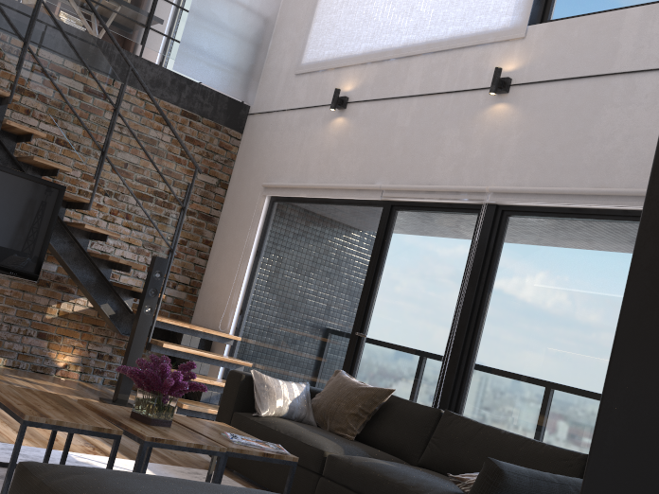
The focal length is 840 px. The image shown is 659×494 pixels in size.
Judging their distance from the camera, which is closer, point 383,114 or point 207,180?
point 383,114

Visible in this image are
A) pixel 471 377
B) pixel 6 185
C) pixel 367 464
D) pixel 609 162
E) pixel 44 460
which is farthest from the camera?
pixel 6 185

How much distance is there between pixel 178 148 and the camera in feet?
25.6

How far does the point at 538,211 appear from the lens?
5.35 m

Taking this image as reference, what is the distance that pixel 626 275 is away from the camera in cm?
481

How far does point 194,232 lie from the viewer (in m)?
7.99

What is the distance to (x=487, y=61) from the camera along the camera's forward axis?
19.6ft

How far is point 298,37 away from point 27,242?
10.9 ft

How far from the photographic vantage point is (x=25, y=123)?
22.6ft

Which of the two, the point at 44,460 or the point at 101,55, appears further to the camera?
the point at 101,55

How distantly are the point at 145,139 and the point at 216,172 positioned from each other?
1582mm

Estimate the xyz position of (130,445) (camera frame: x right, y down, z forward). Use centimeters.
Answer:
(-119, 118, 495)

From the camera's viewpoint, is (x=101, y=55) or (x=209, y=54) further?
(x=209, y=54)

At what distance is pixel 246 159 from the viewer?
806 centimetres

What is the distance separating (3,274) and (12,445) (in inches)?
86.5

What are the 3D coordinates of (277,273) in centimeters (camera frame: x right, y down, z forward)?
(-45, 23, 729)

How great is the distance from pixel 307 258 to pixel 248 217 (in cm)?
100

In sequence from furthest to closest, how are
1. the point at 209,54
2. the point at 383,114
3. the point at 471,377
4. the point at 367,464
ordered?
the point at 209,54, the point at 383,114, the point at 471,377, the point at 367,464

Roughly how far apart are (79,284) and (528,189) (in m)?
3.70

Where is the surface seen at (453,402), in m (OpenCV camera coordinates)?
(0.79, 1.00, 5.45)

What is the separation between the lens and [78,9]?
7217 millimetres

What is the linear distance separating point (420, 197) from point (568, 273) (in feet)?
4.44

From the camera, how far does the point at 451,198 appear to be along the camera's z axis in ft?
19.2
